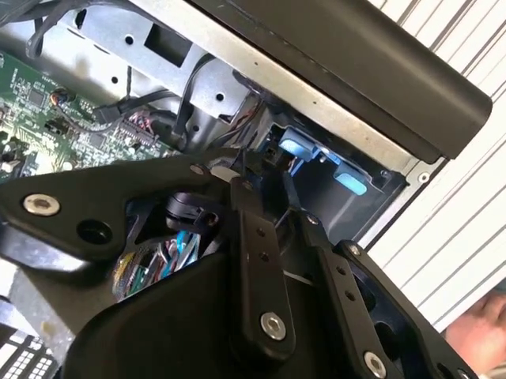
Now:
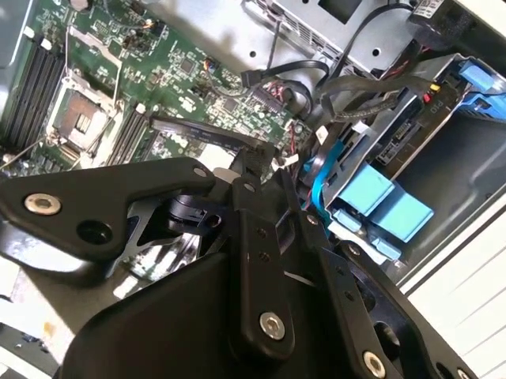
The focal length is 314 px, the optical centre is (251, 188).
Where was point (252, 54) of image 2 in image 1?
[114, 80]
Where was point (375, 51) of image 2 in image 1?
[219, 96]
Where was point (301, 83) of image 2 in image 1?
[171, 112]
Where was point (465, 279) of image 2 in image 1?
hidden
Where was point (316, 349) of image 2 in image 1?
on the gripper
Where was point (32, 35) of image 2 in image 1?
out of view
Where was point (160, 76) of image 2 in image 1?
[5, 110]
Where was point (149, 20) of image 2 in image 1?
out of view
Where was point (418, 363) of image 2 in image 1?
on the gripper
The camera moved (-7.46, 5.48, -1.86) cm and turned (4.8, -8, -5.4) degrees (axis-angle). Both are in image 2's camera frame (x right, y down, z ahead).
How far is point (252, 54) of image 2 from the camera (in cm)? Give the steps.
In image 1: (114, 80)
Lens distortion: small
With the camera's turn undone = (114, 80) rotated by (-4.8, 8, 5.4) degrees = (175, 103)
Shift in x = 175 - 252 = -77 px
Pixels from centre = 175 - 251 = -76 px
Depth = (focal length × move right - pixels from centre × move ahead) / shift = (314 × (-7.46) - (-76) × (-1.86)) / (-77) = (-2342.44 - 141.36) / (-77) = -2483.8 / (-77) = 32.3 cm
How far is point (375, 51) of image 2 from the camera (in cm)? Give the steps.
In image 1: (219, 96)
Lens distortion: small
With the camera's turn undone = (219, 96) rotated by (-4.8, 8, 5.4) degrees = (270, 124)
Shift in x = 270 - 375 = -105 px
Pixels from centre = 270 - 251 = 19 px
Depth = (focal length × move right - pixels from centre × move ahead) / shift = (314 × (-7.46) - 19 × (-1.86)) / (-105) = (-2342.44 - (-35.34)) / (-105) = -2307.1 / (-105) = 22.0 cm
